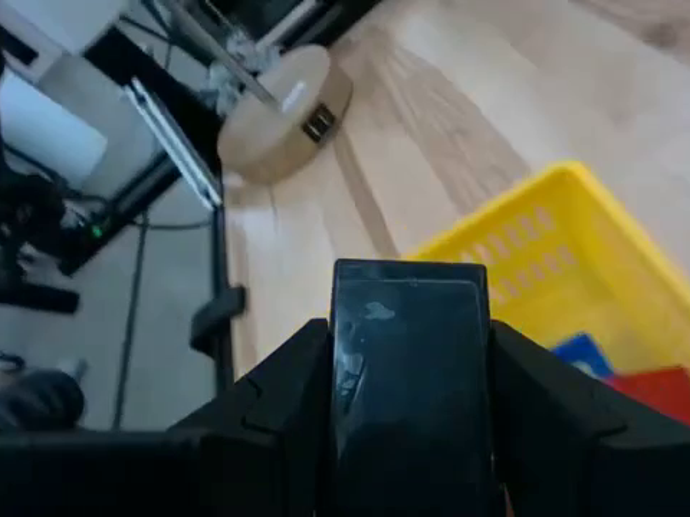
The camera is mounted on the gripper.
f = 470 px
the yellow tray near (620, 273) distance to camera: 6.9 in
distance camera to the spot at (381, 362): 3.3 in
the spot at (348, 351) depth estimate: 3.4 in
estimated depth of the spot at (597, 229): 6.9 in
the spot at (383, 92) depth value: 15.5 in
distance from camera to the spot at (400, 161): 13.1 in
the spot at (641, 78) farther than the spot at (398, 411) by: 6.4 in
